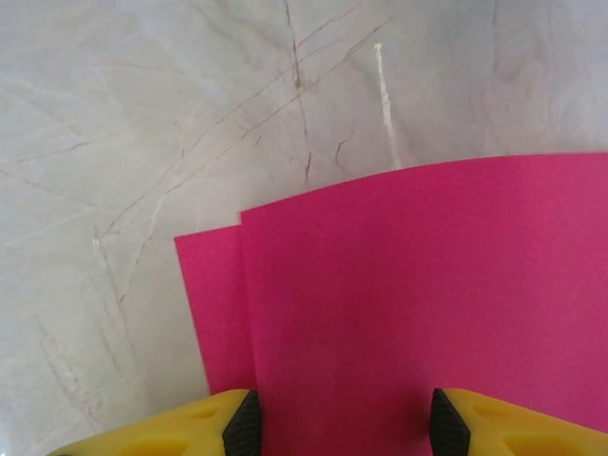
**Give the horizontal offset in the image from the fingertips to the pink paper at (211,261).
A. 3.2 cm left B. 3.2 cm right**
A

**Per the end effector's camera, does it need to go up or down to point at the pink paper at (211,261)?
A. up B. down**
A

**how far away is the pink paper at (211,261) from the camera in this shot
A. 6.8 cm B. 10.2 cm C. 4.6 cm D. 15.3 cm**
B

